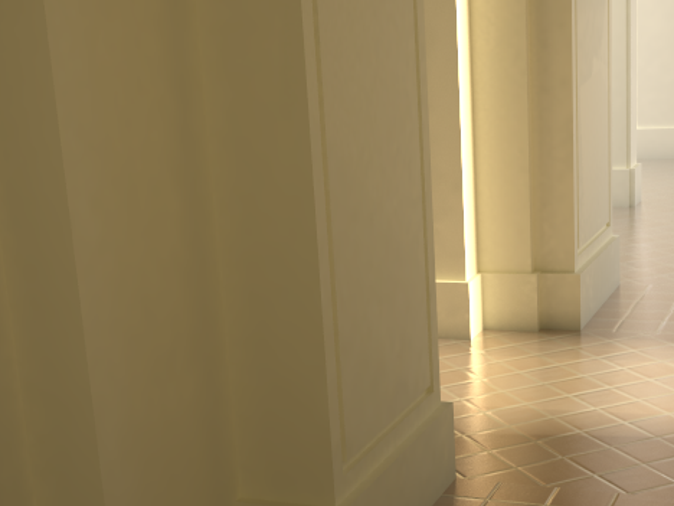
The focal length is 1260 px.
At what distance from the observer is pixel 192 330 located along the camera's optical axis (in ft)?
16.4

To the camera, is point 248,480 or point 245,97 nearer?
point 245,97

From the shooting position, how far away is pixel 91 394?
4.37 meters

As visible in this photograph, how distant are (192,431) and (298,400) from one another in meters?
0.47

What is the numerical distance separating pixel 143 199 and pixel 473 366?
4.33 metres

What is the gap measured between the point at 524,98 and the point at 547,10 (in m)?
0.62

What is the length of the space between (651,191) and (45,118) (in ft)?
39.3

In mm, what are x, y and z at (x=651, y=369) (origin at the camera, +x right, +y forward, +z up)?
(2058, 8243, -767)

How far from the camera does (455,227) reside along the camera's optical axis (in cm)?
915

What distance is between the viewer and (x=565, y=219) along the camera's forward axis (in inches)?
363

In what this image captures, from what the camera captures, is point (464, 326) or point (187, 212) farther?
point (464, 326)

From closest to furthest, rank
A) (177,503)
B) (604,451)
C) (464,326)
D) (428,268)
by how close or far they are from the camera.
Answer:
(177,503) < (428,268) < (604,451) < (464,326)

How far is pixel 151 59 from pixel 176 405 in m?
1.32

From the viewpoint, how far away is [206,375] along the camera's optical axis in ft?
16.8

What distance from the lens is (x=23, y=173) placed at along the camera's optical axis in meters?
4.28

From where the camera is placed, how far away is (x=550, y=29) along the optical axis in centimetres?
900

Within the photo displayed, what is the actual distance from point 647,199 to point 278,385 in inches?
402

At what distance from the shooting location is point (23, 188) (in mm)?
4291

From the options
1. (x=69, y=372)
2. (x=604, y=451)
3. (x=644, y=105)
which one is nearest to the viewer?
(x=69, y=372)

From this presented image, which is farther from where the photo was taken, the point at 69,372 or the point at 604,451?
the point at 604,451

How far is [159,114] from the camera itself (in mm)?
4762

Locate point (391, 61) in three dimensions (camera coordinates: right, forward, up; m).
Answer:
(0.24, 5.72, 0.85)

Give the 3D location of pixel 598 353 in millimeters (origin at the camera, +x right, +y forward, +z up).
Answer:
(1799, 8679, -698)
